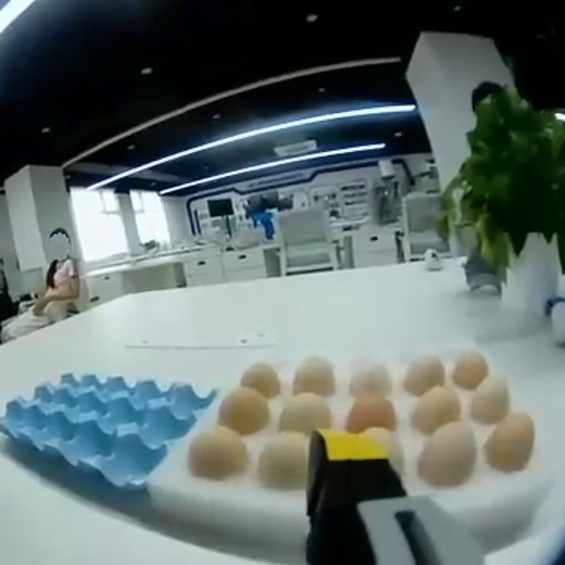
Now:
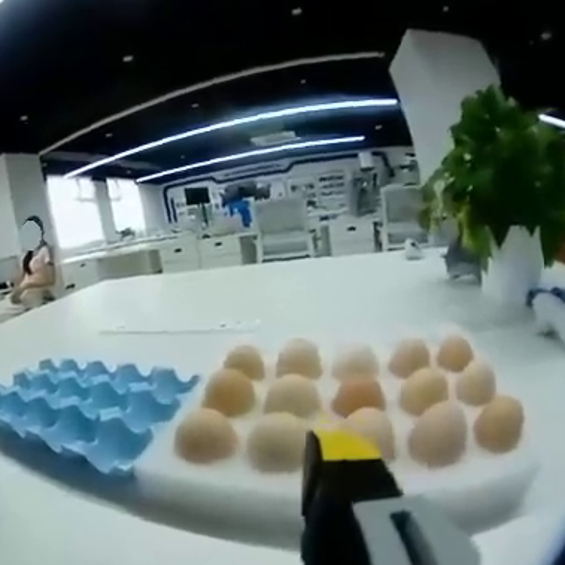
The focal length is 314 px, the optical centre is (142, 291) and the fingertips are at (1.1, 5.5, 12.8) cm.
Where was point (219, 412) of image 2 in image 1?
[233, 430]
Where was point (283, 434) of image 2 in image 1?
[296, 452]
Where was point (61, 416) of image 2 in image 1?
[80, 430]
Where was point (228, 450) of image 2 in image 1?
[241, 468]
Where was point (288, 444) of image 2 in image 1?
[300, 463]
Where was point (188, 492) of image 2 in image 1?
[201, 508]
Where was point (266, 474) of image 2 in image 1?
[278, 492]
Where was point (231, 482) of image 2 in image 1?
[244, 499]
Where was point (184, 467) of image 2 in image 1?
[197, 483]
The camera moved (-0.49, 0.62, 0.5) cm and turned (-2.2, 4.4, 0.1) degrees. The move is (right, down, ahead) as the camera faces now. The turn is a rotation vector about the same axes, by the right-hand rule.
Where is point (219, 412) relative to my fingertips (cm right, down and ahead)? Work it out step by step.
In image 1: (233, 430)
Lens distortion: too large to triangulate
Estimated depth ≈ 22.0 cm
Right of the camera ≈ 5.8 cm
Down from the camera ≈ 9.1 cm
Offset = (right, down, depth) − fingertips = (5.8, 9.1, 22.0) − (1.1, 5.5, 12.8) = (4.7, 3.6, 9.2) cm
Would the fingertips close on that exact spot? no
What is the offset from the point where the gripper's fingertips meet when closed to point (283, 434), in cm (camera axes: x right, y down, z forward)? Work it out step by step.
In image 1: (296, 452)
Lens distortion: too large to triangulate
Estimated depth ≈ 15.8 cm
Right of the camera ≈ 8.3 cm
Down from the camera ≈ 8.4 cm
Offset = (right, down, depth) − fingertips = (8.3, 8.4, 15.8) − (1.1, 5.5, 12.8) = (7.2, 2.9, 3.0) cm
Would the fingertips close on that exact spot? no
